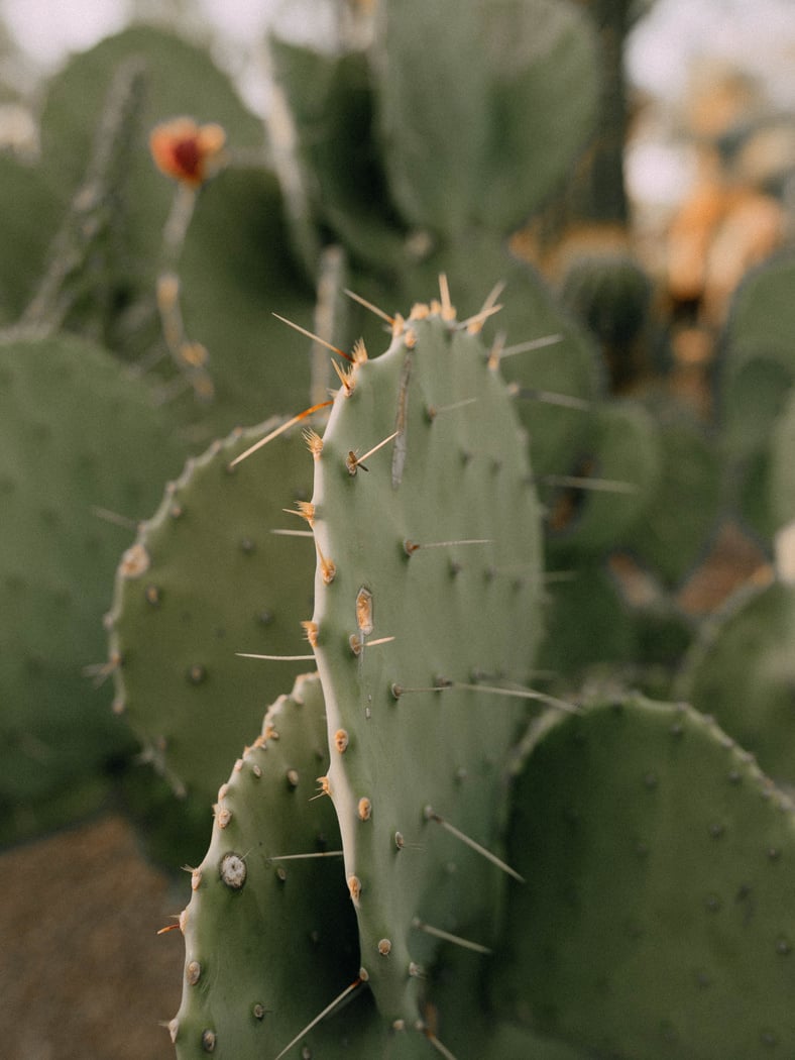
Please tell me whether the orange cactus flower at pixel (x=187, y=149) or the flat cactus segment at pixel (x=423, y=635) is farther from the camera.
orange cactus flower
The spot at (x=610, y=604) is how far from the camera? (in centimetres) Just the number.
85.8
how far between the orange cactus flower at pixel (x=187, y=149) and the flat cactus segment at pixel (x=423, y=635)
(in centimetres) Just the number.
35.5
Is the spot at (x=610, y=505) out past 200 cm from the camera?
No.
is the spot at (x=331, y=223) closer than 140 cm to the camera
Yes.
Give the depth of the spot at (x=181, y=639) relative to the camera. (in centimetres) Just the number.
51.6
